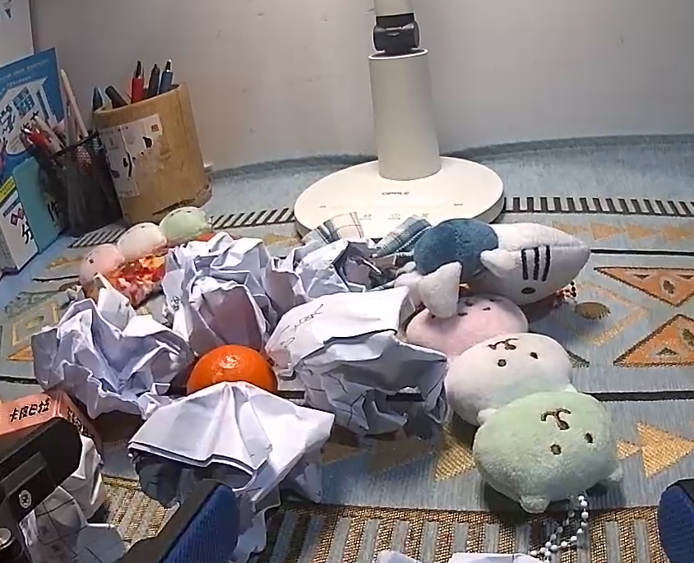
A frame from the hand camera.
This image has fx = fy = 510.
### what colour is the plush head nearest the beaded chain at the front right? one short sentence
It's pale green.

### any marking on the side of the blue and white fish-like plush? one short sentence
It has three dark stripes on its white side.

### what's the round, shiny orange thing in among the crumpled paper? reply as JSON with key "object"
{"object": "mandarin orange"}

### In terms of distance from the camera, does the green plush at column 547, row 440 exceed the white plush at column 506, row 370?
no

### What depth would a depth sensor at the camera report for the spot at pixel column 55, row 372 in millimeters?
194 millimeters

